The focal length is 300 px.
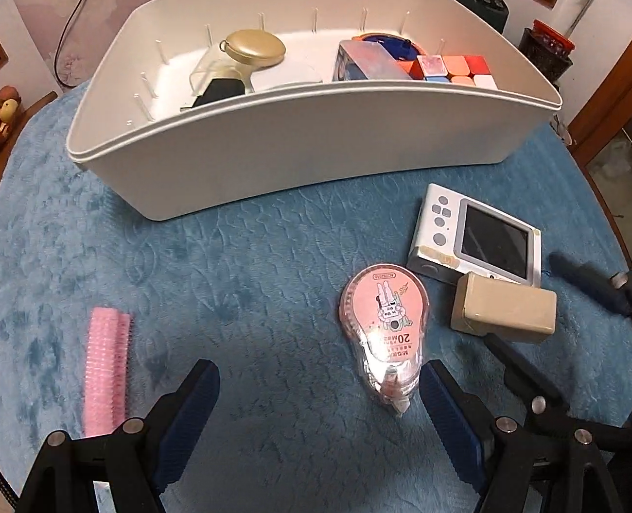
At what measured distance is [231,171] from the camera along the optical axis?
15.3 centimetres

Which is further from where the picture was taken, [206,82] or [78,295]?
[206,82]

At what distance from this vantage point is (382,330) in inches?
5.58

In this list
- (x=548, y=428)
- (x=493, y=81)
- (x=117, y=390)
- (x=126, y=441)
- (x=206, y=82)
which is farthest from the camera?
(x=206, y=82)

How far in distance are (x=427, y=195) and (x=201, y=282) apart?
0.145 meters

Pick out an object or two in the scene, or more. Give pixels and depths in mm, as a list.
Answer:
- white bin (316, 125): 136 mm
- gold compact (255, 50): 200 mm
- black charger (223, 91): 198 mm
- pink hair roller (107, 368): 122 mm
- beige box (503, 307): 128 mm
- puzzle cube (454, 69): 153 mm

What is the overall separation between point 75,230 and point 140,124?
98mm

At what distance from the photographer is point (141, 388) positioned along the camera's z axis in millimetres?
138

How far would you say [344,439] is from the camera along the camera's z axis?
13.5 centimetres

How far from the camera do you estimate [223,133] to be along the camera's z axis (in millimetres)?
122

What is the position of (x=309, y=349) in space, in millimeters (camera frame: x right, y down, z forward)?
(-3, 49, 153)

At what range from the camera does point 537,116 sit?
0.472ft

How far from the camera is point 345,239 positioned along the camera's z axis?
17.8 centimetres

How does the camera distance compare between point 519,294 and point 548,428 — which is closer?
point 548,428

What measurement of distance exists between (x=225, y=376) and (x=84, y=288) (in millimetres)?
120

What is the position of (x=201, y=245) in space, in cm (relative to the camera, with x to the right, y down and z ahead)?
(-7.0, -0.8, 17.4)

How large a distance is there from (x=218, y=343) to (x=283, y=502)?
0.317ft

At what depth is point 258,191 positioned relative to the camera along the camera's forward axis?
0.593 ft
